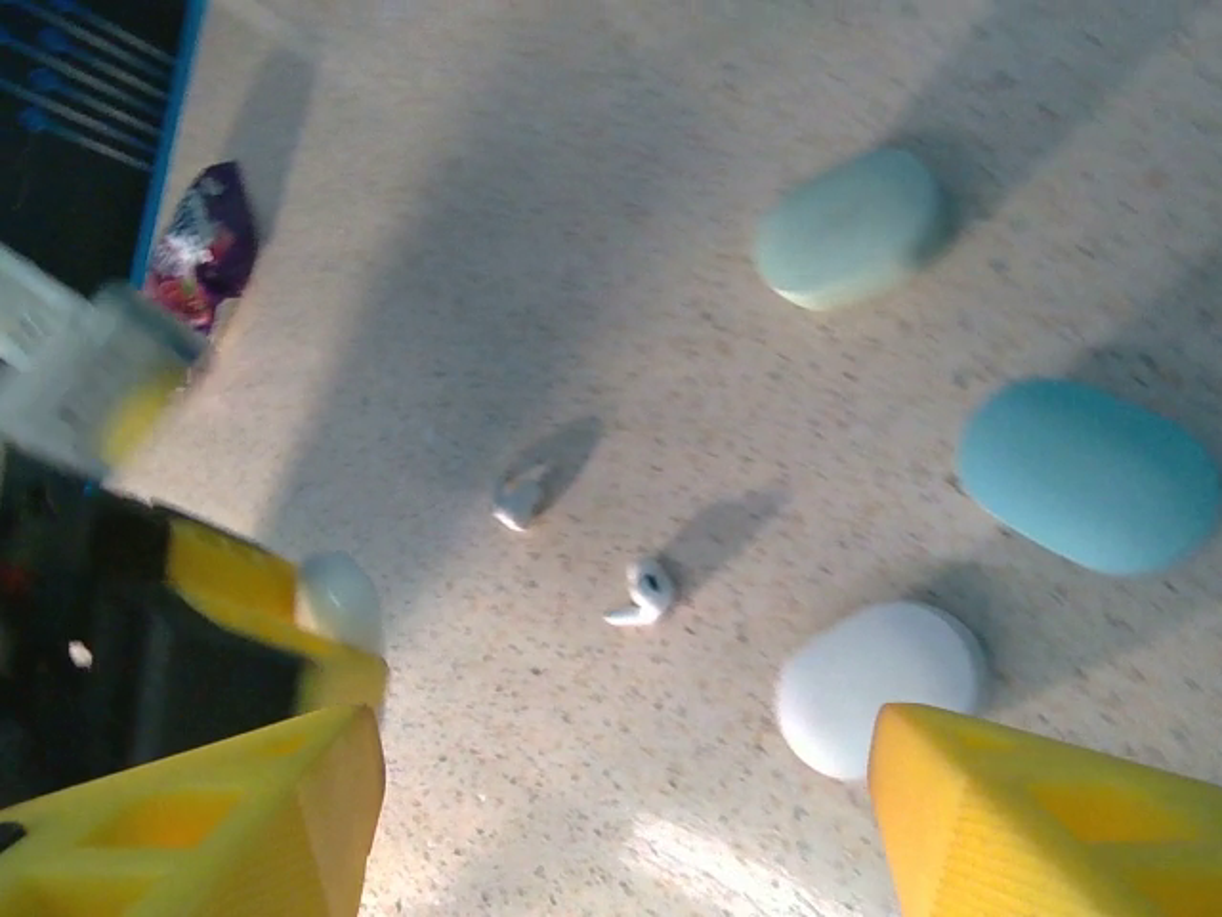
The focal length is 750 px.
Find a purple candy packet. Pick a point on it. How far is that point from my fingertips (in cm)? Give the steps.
Where the fingertips would meet: at (624, 744), depth ≈ 9.3 cm
Purple candy packet: at (201, 266), depth ≈ 51.4 cm
Forward = object depth - fingertip depth = 51.4 - 9.3 = 42.1 cm
Right of the fingertips ≈ -28.7 cm
Down from the fingertips ≈ -17.3 cm
Distance = √(forward² + right² + down²) = √(42.1² + (-28.7)² + (-17.3)²) = 53.8 cm
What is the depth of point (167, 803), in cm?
7.1
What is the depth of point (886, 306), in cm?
24.7
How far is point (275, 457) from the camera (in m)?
0.477
